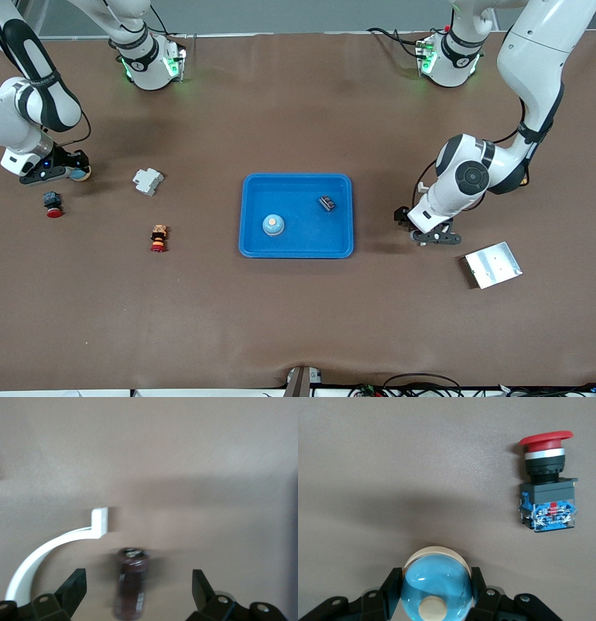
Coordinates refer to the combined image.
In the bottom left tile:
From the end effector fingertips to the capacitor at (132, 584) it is 0.8cm.
